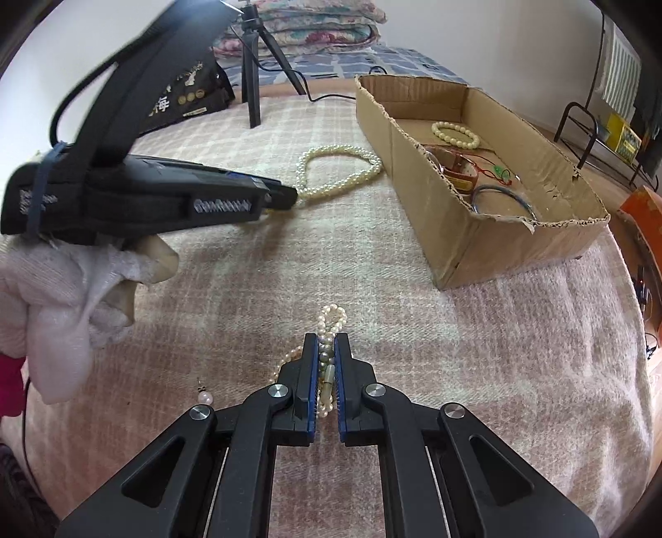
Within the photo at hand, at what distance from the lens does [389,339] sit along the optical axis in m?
0.13

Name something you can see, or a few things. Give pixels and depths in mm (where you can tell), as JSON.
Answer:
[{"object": "cream bead bracelet", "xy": [455, 135]}, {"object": "dark bangle", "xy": [505, 203]}, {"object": "smaller pearl strand", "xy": [331, 317]}, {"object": "lone pearl earring", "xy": [205, 396], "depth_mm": 117}]

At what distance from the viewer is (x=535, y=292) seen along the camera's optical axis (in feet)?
0.45

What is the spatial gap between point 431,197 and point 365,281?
0.06 m

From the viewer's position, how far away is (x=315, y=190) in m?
0.20

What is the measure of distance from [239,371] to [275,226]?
10.5 cm

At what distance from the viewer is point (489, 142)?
0.23m

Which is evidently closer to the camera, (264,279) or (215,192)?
(215,192)

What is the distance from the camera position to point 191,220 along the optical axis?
80 millimetres

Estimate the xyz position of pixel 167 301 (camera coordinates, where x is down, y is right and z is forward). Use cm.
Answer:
(1.8, -11.0, 15.3)

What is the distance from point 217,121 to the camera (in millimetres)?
320

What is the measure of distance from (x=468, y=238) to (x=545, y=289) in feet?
0.34

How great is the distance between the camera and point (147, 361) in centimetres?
13.0

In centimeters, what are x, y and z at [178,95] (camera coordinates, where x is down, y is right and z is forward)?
(-31.8, -26.0, 31.1)

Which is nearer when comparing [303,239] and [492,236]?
[492,236]

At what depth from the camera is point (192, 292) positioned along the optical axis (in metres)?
0.15

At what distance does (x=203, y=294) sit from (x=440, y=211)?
0.15 m

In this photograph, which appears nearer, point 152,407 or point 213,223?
point 213,223
